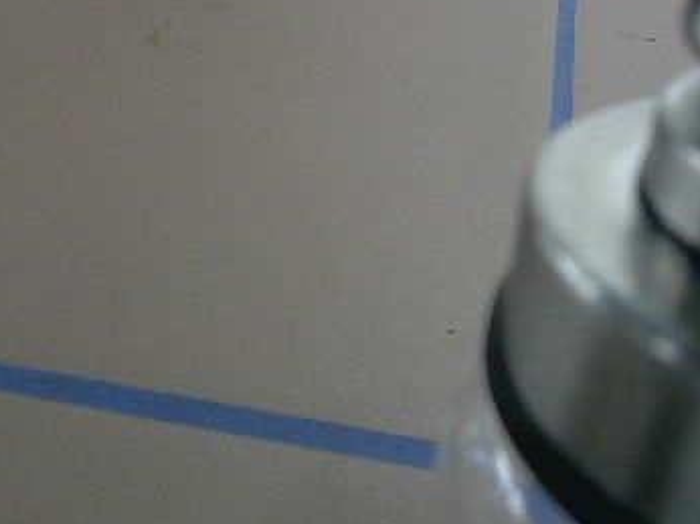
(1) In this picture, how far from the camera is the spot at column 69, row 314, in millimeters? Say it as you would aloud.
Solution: Two hundred ninety-nine millimetres.
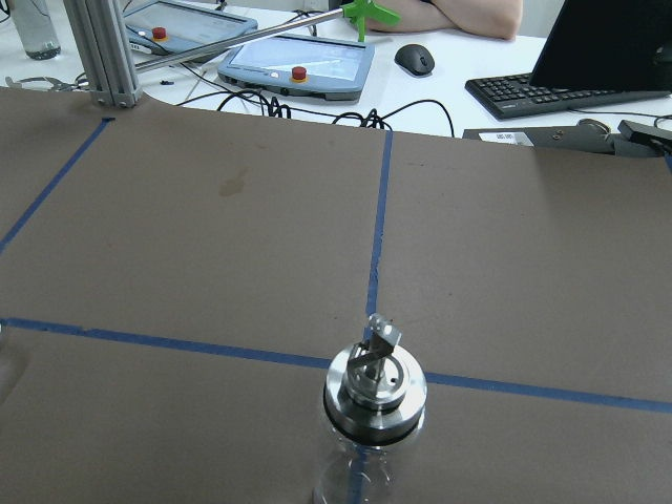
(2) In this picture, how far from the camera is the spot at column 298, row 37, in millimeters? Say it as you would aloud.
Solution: One thousand eighty-seven millimetres.
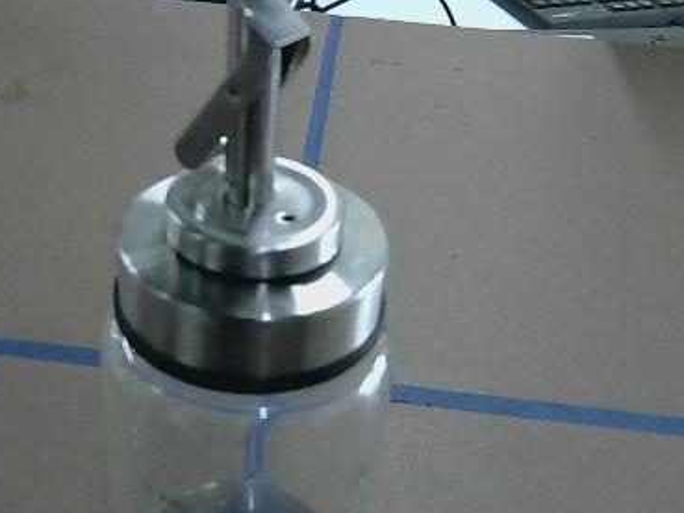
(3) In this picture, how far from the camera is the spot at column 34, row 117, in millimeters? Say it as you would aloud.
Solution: Five hundred twelve millimetres.
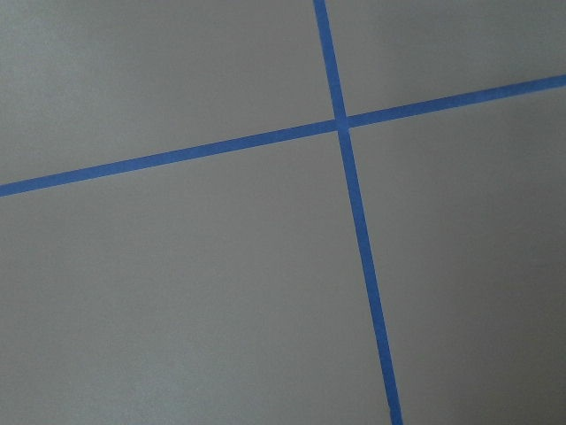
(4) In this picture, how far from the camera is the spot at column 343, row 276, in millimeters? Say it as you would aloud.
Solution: Three hundred sixty-three millimetres.
